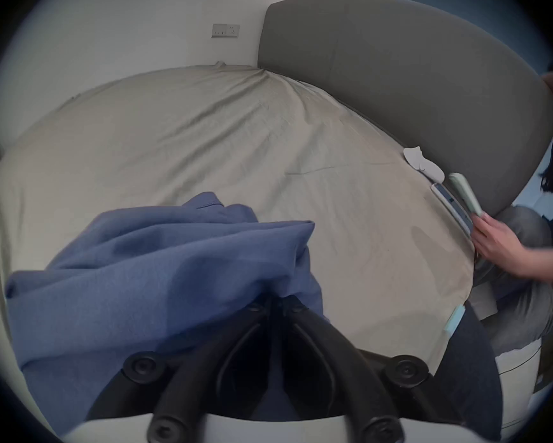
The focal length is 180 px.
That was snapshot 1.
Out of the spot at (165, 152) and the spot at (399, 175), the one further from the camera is the spot at (399, 175).
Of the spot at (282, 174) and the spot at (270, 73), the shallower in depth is the spot at (282, 174).
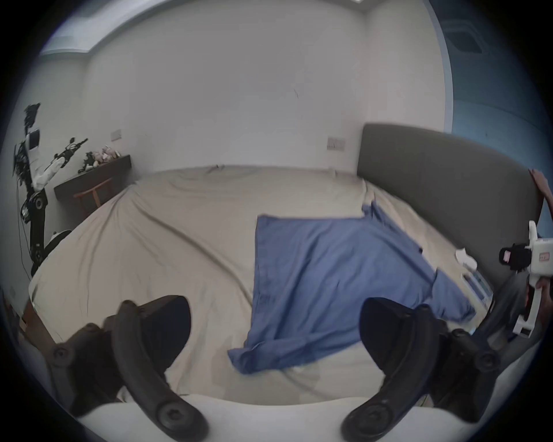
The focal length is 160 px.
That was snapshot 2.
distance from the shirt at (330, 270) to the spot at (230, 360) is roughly 31.1 centimetres
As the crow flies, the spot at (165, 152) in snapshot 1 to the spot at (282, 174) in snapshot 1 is 16.7 centimetres.
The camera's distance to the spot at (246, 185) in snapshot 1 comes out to 19.7 centimetres.
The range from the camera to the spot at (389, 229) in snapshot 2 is 56.5 centimetres.
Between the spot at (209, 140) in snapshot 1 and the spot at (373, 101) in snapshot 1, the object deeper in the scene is the spot at (373, 101) in snapshot 1.
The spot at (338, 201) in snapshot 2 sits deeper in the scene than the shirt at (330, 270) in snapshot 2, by 39.8 centimetres.
